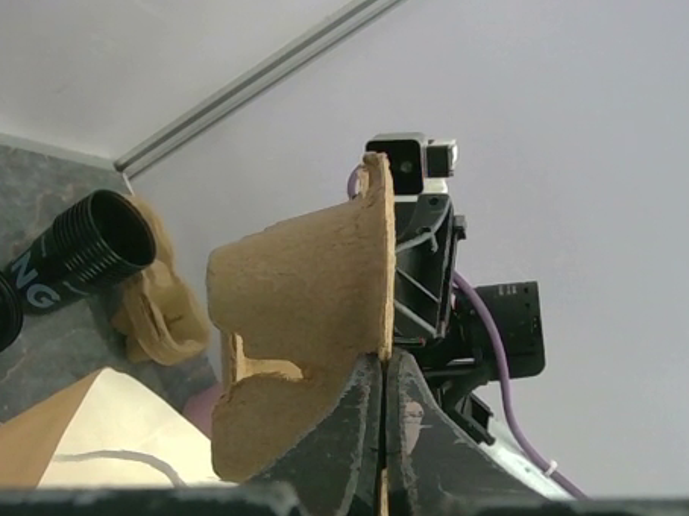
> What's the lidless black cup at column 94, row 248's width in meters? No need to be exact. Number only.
0.08
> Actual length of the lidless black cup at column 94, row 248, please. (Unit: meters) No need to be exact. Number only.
0.14
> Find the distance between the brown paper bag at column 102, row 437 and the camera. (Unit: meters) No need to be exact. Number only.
0.32
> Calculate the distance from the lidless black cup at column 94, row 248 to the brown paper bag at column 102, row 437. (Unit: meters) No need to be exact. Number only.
0.34
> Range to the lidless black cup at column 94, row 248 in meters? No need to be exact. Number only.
0.61
